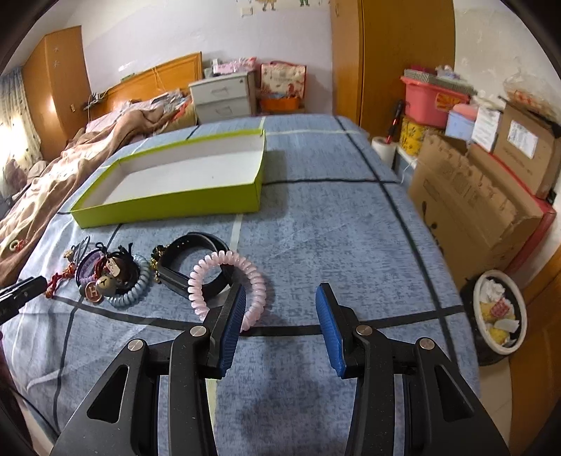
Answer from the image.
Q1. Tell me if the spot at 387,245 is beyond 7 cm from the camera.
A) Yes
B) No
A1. A) Yes

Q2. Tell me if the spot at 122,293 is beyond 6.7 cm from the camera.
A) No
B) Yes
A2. B) Yes

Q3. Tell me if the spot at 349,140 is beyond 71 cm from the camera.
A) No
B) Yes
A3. A) No

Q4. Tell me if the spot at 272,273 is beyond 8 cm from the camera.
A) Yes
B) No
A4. A) Yes

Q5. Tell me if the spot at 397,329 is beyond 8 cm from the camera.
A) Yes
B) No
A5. A) Yes

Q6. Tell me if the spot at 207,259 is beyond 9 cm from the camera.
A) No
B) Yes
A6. B) Yes

